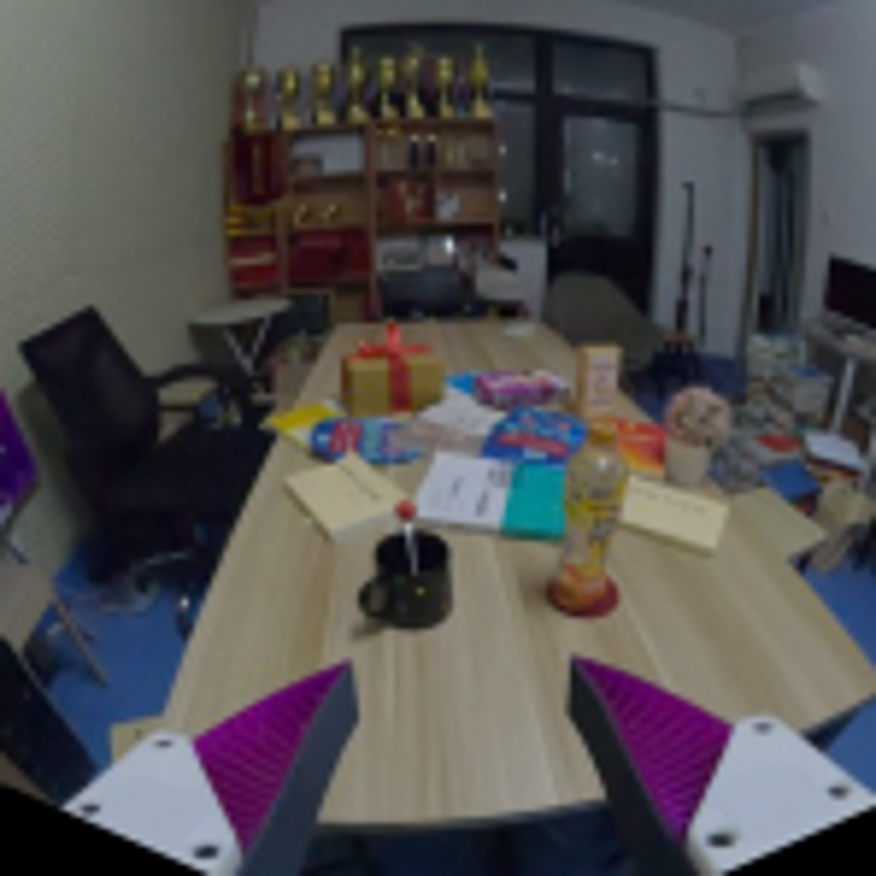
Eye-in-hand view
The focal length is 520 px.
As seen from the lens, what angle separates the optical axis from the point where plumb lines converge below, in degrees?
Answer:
65
